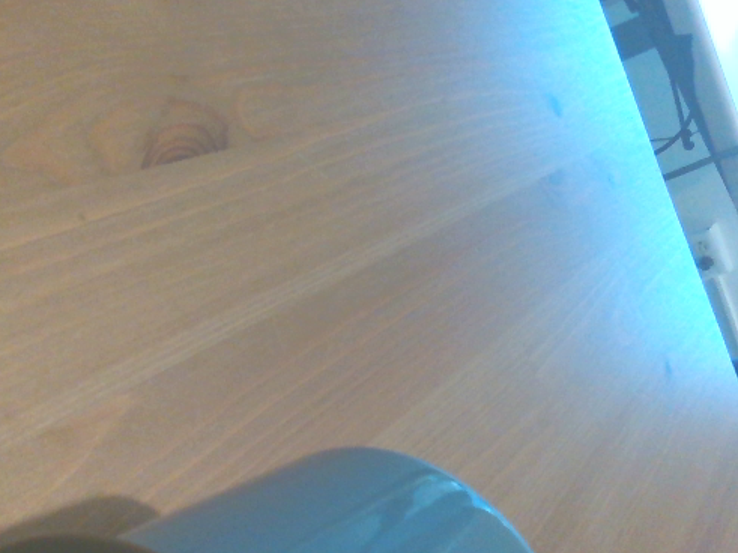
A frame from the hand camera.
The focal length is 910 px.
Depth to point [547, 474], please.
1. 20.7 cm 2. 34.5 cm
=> 2
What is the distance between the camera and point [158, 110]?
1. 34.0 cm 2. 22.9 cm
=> 2
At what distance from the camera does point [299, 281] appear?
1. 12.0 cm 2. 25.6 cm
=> 2
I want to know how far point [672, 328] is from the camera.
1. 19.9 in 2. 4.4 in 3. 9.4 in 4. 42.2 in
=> 1
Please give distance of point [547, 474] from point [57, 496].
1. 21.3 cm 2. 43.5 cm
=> 1
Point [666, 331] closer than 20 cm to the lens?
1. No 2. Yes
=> 1
